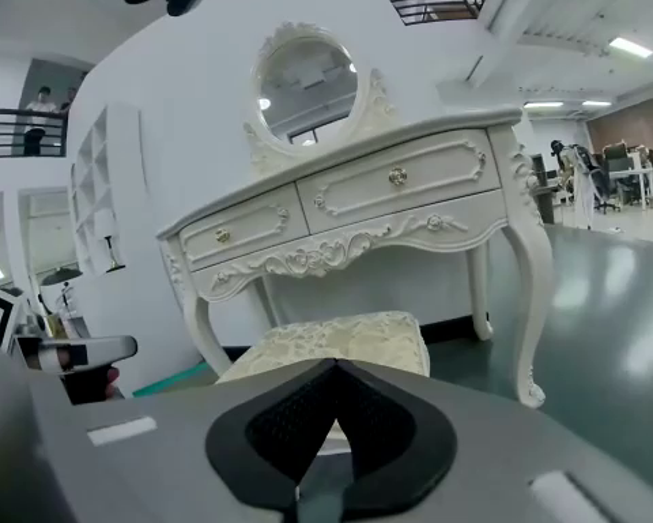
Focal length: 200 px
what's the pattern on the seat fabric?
It has a pale cream floral or leafy pattern.
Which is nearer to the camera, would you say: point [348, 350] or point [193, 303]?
Point [348, 350].
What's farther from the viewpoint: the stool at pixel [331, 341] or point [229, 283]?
Point [229, 283].
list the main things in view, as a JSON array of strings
["white dressing table", "oval mirror", "upholstered stool", "wall shelves", "black gripper fingers", "office chairs", "ceiling lights", "railing"]
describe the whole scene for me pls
A gripper is facing an ornate white vanity with a seat tucked in front of it, against a white wall. The room is large and bright with a shiny grey-green floor, and there's an office-like area with chairs and desks off to the right. Someone is standing behind a railing on an upper level at the left.
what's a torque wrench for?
It tightens bolts or nuts to a set torque so they're not too loose or too tight.
